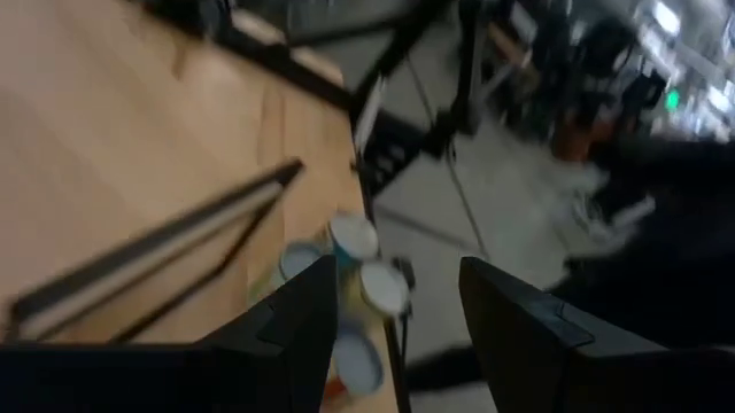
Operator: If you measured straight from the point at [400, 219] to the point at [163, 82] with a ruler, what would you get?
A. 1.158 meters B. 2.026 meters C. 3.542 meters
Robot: B
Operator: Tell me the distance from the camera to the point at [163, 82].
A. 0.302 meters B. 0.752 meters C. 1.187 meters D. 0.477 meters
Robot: A
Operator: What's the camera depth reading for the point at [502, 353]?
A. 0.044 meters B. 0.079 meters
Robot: B
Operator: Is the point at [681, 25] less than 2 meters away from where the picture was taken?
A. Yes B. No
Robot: B
